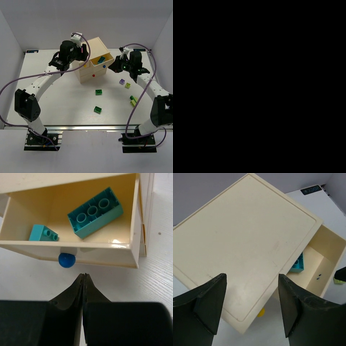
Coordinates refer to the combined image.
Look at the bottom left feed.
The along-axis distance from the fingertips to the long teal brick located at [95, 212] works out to 7.6 cm.
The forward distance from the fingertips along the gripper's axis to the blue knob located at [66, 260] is 1.6 cm.
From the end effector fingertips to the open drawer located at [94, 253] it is 3.5 cm.
